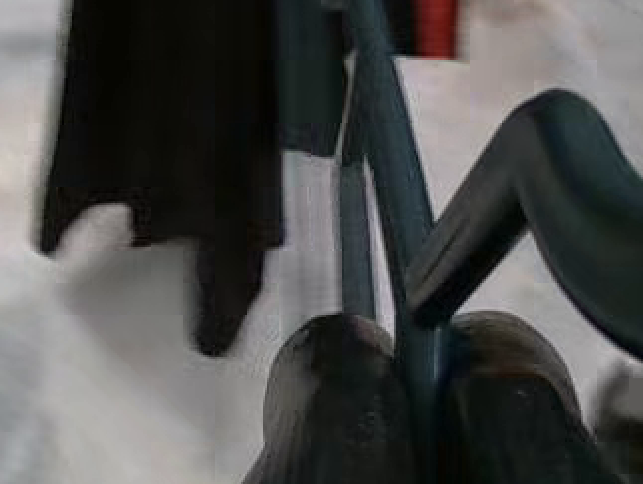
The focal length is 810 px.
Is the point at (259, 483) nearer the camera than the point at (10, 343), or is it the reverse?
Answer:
The point at (259, 483) is the nearer one.
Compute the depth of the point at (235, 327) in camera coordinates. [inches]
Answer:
Roughly 26.3 in from the viewpoint.
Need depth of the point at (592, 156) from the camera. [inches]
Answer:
It's 2.5 in away.
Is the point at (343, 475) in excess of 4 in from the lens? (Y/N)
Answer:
N
